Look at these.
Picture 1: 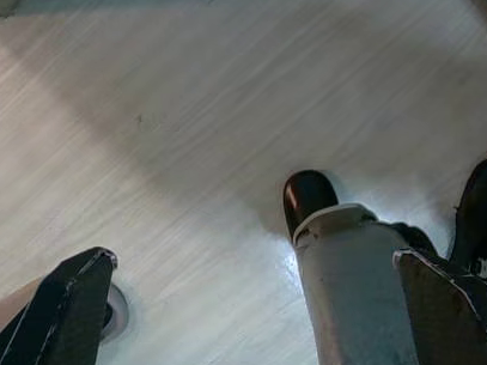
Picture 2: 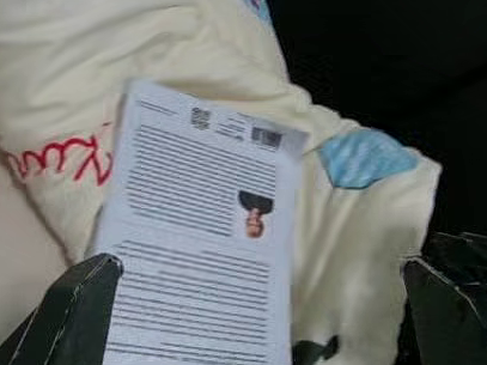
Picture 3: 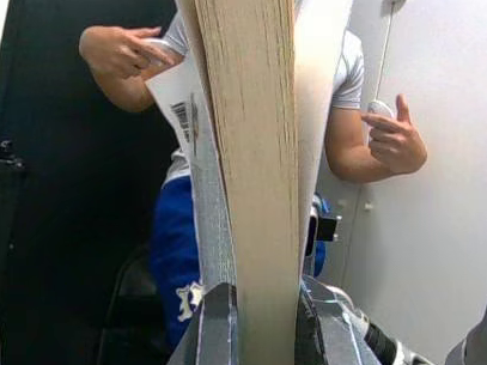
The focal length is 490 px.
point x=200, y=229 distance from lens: 13.6 cm.
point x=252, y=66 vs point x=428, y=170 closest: Point x=252, y=66.
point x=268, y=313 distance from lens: 9.9 cm.
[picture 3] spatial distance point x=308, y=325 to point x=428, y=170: 98.9 cm.
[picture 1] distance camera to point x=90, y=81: 62.5 cm.
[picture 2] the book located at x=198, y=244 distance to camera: 31.9 cm.
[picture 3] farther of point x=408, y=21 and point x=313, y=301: Point x=408, y=21.
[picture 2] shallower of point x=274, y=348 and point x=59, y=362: Point x=59, y=362.
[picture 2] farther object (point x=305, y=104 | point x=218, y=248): Point x=305, y=104.
